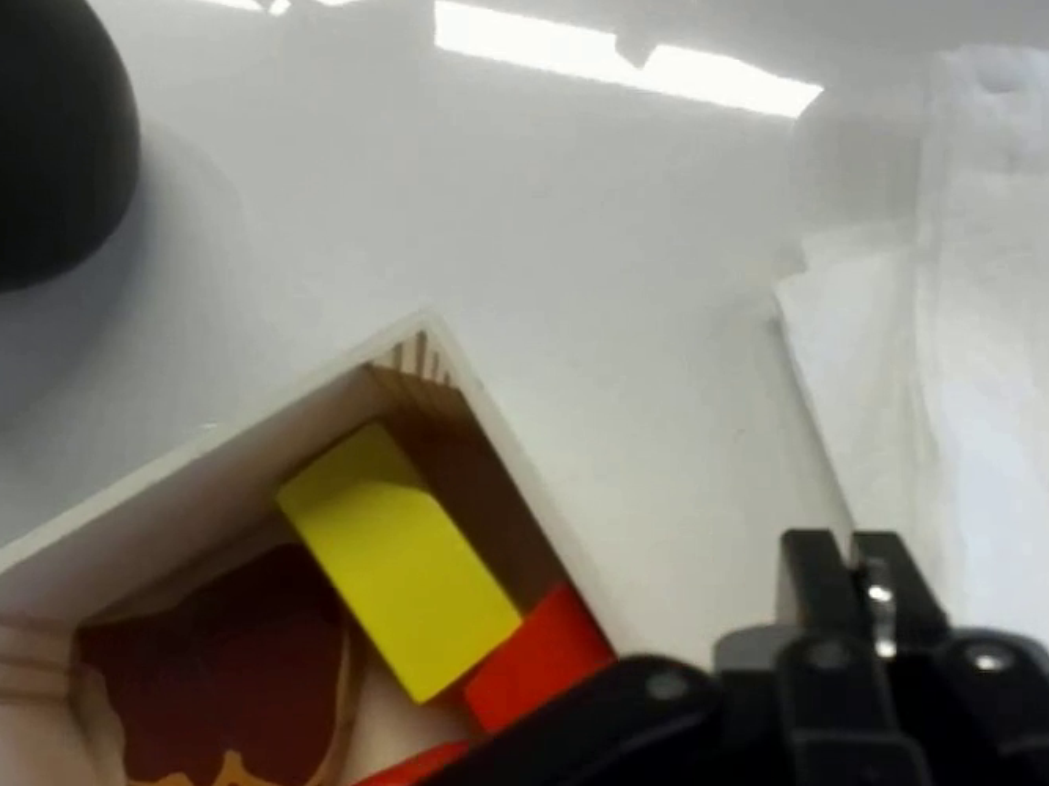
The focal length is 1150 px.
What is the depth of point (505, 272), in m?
0.30
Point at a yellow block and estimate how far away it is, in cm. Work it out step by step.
Pixel: (420, 590)
Endpoints: (323, 456), (473, 666)
Size in the image = √((473 − 323)² + (666 − 456)²) = 258 px
Actual size ≈ 5.9 cm
Distance from the camera = focal length × actual size / size in the image = 1150 × 5.9 / 258 = 26.3 cm
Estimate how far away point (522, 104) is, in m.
0.31
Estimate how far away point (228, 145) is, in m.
0.32
